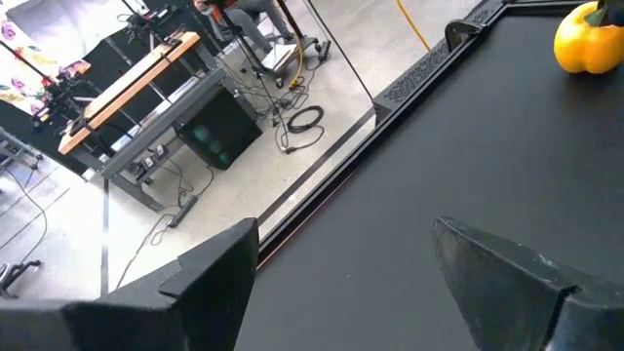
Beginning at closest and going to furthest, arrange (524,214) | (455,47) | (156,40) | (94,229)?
1. (524,214)
2. (455,47)
3. (156,40)
4. (94,229)

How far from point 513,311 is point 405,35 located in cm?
276.9

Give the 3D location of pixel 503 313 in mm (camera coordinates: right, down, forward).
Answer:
(43, 31, 71)

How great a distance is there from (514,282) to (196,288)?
0.221 feet

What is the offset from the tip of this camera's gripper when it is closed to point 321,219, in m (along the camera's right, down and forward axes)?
(0.000, 0.046, 0.394)

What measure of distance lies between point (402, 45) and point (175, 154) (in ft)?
7.057

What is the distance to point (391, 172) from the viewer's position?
49.4 centimetres

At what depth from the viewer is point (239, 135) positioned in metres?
2.532

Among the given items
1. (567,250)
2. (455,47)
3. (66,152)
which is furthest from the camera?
(66,152)

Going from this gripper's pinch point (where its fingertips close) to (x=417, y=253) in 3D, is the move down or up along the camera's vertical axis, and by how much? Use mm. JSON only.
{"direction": "down", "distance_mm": 73}

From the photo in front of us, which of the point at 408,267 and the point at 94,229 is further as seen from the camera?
the point at 94,229

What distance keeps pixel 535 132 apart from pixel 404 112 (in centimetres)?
20.0

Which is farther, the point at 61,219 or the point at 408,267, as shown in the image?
the point at 61,219

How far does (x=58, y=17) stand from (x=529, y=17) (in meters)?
4.410

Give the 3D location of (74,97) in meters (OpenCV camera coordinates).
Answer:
(-1.985, -0.668, 2.583)

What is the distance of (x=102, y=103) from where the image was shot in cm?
229.4

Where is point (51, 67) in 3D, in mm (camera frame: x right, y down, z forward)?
(-2910, -1225, 3449)

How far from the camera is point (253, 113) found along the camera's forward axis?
265.7cm

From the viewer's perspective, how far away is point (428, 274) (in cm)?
36.8

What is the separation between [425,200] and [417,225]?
4.1 cm

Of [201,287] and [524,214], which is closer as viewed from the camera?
[201,287]

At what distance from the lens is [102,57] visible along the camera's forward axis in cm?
357.1

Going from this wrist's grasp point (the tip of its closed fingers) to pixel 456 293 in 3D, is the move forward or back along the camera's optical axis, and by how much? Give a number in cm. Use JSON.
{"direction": "back", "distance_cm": 1.9}

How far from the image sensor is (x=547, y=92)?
44.3 centimetres

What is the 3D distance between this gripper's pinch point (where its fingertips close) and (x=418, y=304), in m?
0.291

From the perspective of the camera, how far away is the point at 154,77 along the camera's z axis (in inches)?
90.64

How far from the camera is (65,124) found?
2449 millimetres
